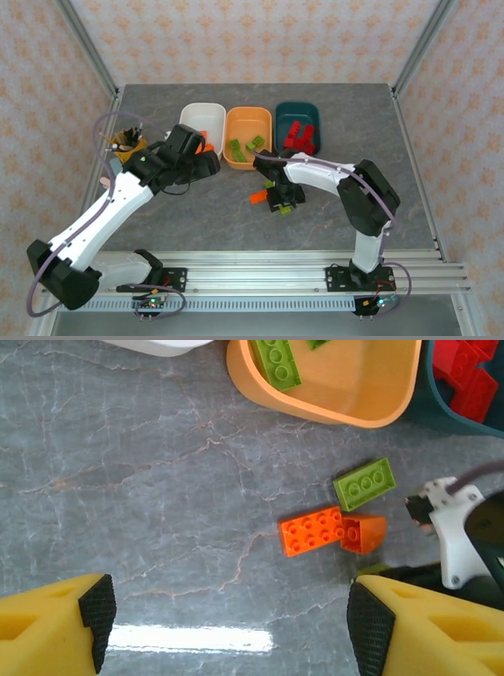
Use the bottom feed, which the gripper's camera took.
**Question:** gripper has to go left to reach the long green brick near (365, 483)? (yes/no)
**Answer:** no

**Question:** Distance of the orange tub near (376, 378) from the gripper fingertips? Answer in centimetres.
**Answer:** 30.6 centimetres

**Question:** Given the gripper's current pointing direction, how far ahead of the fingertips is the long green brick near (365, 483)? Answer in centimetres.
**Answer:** 24.0 centimetres

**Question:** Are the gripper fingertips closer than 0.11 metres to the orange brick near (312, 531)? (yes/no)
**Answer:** no

